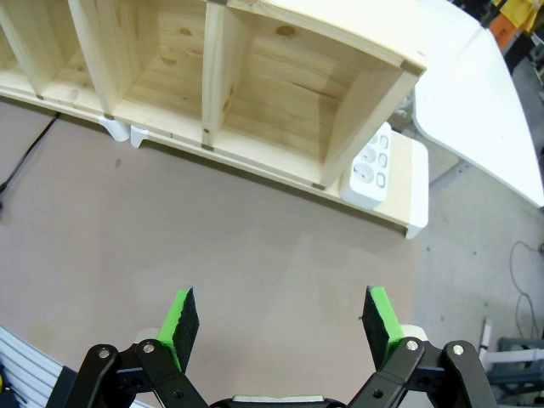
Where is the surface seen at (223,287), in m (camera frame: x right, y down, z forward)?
(-0.076, 0.120, 0.467)

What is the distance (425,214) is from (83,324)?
24.40 inches

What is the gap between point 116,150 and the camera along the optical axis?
20.07 inches

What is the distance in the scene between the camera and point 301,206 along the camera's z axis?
0.544 m

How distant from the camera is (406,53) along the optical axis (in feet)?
0.788

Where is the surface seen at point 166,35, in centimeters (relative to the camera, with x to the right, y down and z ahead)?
(-19.8, -32.7, 48.9)

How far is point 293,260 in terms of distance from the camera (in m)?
0.506

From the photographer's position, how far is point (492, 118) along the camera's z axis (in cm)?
84.2

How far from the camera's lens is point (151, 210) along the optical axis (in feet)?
1.597

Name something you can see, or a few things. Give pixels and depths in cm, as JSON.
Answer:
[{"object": "white power strip", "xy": [371, 168], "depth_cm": 49.4}]

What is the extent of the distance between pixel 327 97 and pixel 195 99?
9.62 inches

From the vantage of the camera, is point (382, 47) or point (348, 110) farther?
point (348, 110)

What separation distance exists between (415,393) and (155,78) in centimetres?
173.8

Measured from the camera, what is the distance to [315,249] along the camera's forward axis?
0.522 metres

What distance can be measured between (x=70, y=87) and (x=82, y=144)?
113mm

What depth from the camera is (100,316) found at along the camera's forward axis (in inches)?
16.06

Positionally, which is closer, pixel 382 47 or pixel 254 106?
pixel 382 47

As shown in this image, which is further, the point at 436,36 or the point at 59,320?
the point at 436,36
